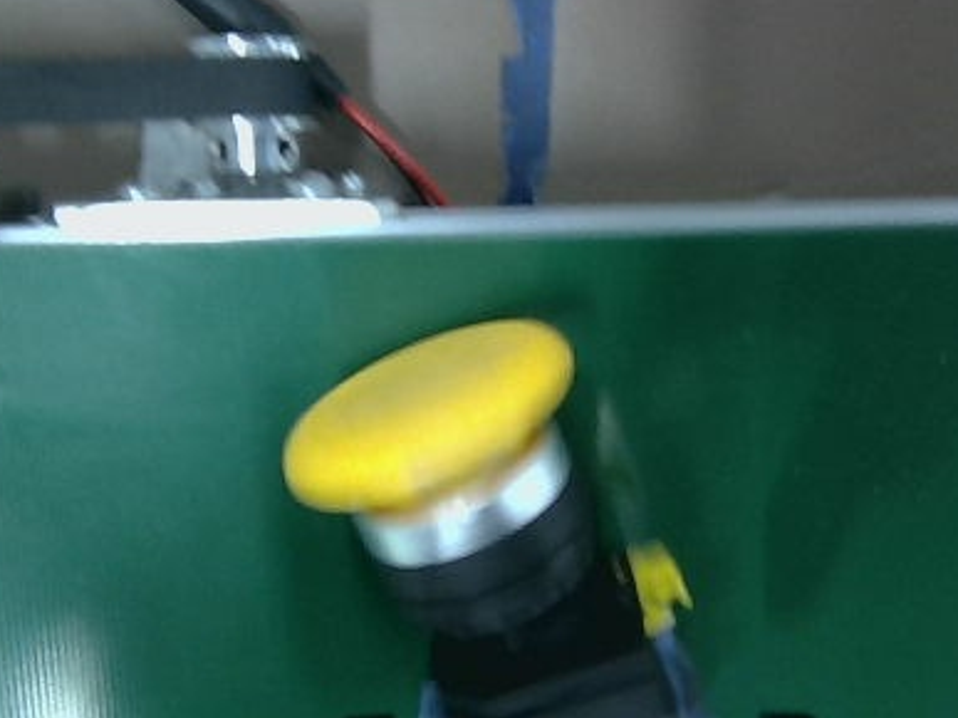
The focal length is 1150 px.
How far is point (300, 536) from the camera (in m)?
0.170
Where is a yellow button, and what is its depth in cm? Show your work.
Position in the image: (436, 414)
Edges: (289, 479), (573, 357)
Apparent span = √((573 - 289)² + (479 - 357)²) = 309 px
Physical span ≈ 4.4 cm
Distance from the camera = focal length · physical span / apparent span = 1150 · 4.4 / 309 = 16.4 cm
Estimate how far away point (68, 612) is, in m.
0.170
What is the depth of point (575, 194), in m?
0.232
